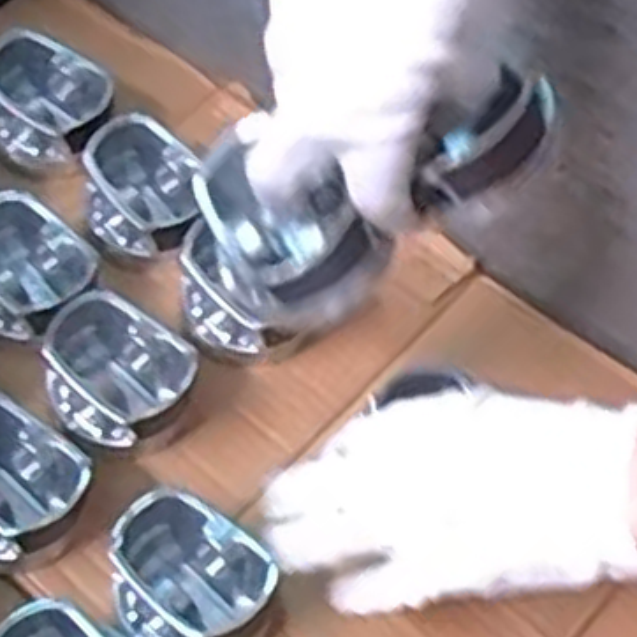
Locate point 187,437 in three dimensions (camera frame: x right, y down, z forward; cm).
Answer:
(-6.8, 6.2, 61.0)

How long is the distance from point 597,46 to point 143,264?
26.6 centimetres

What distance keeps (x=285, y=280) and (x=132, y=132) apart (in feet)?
0.796

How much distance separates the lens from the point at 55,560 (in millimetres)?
560

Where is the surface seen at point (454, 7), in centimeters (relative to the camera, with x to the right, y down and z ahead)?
(4.5, -10.4, 40.6)

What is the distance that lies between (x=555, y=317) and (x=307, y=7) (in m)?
0.295

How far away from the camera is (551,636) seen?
56.5cm

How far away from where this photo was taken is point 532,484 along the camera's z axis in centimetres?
45.3

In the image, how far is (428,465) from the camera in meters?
0.461

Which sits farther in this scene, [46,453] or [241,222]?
[46,453]

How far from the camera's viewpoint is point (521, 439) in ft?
1.503

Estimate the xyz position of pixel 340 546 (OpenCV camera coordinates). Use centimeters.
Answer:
(0.8, 9.0, 46.5)

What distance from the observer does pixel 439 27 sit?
40.6 centimetres

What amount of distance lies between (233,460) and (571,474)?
0.691ft

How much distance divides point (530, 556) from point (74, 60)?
0.399 meters

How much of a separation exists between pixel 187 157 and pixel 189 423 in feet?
0.495

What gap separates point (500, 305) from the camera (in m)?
0.673

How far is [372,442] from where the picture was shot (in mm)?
477

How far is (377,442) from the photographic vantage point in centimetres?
47.6

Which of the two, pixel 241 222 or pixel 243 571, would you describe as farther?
pixel 243 571
